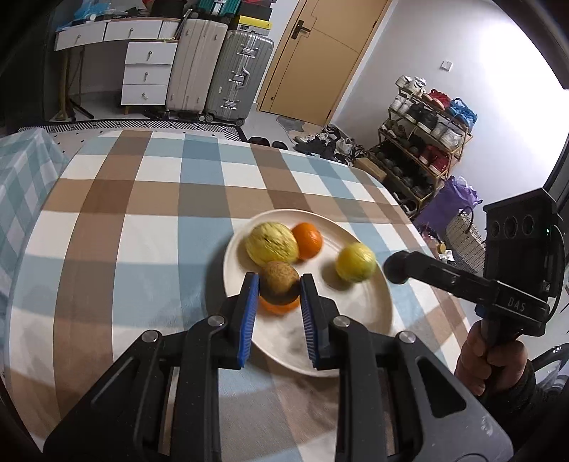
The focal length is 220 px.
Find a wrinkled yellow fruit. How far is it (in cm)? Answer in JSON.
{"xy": [272, 243], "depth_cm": 20.1}
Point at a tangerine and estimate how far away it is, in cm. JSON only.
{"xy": [308, 240], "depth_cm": 23.3}
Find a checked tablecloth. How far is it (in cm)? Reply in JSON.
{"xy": [142, 220], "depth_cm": 21.1}
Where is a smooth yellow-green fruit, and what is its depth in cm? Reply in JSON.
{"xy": [356, 262], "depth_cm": 22.8}
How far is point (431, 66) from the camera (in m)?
1.241
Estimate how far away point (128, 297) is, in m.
0.152
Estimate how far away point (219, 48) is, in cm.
107.4
